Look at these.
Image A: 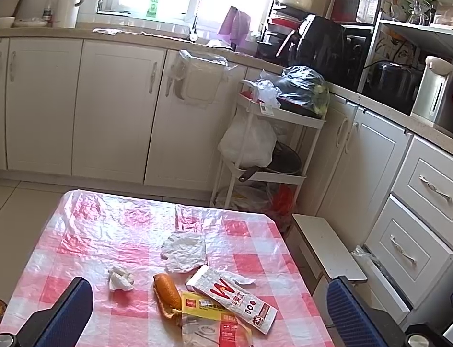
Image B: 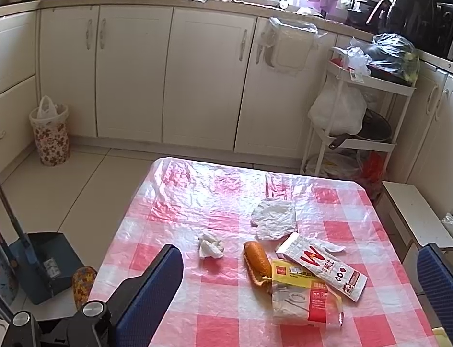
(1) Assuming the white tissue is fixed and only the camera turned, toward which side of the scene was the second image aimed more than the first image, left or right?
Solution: left
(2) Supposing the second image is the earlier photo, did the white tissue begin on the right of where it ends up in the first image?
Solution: yes
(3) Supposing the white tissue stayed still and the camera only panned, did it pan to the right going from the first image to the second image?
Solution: no
